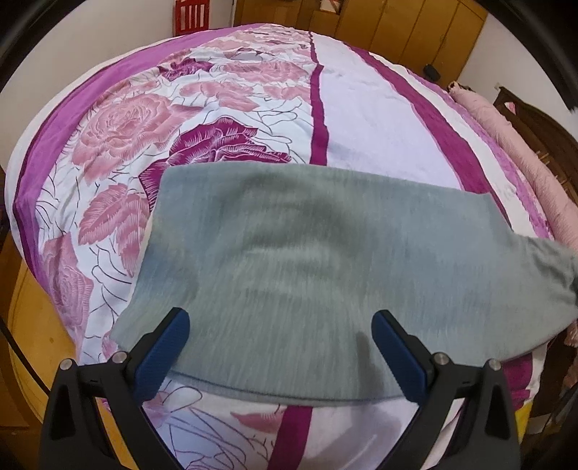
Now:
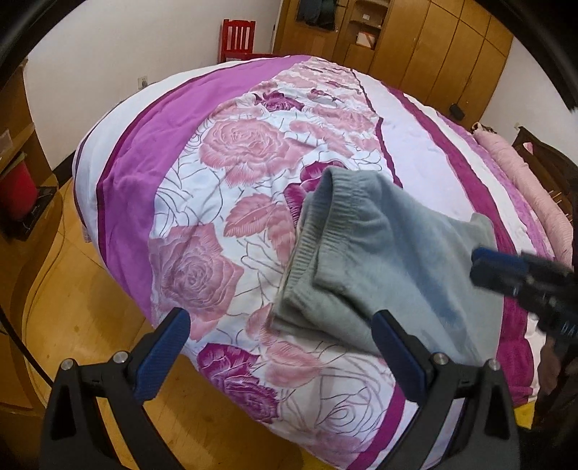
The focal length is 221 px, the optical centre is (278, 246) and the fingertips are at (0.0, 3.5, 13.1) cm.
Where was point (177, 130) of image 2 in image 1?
[61, 132]
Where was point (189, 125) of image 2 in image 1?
[70, 123]
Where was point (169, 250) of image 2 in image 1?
[47, 266]
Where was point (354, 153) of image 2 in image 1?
[259, 105]
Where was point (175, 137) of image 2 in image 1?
[58, 140]
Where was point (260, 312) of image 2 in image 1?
[112, 333]
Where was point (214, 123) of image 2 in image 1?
[98, 112]
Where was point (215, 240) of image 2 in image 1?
[72, 251]
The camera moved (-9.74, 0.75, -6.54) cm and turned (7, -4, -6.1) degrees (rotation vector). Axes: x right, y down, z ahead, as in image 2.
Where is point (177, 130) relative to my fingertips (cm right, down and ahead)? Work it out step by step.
Same point in image 1: (61, 132)
Lens distortion: too large to triangulate
Depth by eye ≈ 23.0 cm
Right of the camera ≈ -12.6 cm
Down from the camera ≈ -14.6 cm
From the fingertips = (right, down, depth) − fingertips = (-12.6, -14.6, 23.0) − (0.0, 3.5, 13.1) = (-12.6, -18.1, 9.9) cm
Would closing now pinch that exact spot? no
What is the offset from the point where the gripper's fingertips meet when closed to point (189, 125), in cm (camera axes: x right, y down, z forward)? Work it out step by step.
Same point in image 1: (70, 123)
Lens distortion: too large to triangulate
Depth by eye ≈ 23.5 cm
Right of the camera ≈ -11.3 cm
Down from the camera ≈ -15.3 cm
From the fingertips = (right, down, depth) − fingertips = (-11.3, -15.3, 23.5) − (0.0, 3.5, 13.1) = (-11.3, -18.8, 10.4) cm
Would closing now pinch that exact spot? no
